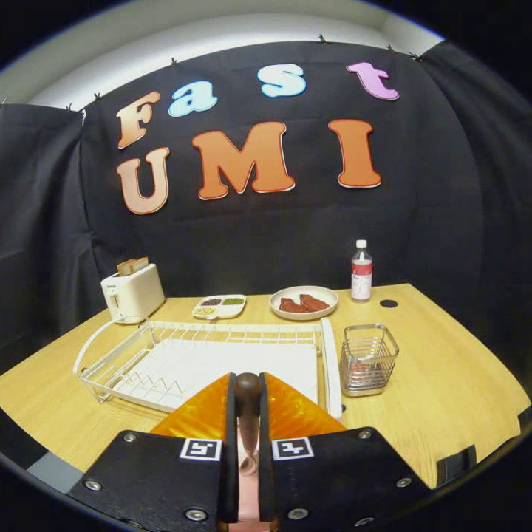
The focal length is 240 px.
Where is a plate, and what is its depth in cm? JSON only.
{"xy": [325, 294], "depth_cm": 66.7}
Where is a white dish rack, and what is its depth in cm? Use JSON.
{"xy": [165, 363], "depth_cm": 42.8}
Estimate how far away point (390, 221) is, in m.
0.682
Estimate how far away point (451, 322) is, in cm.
38.2
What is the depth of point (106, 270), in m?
1.002
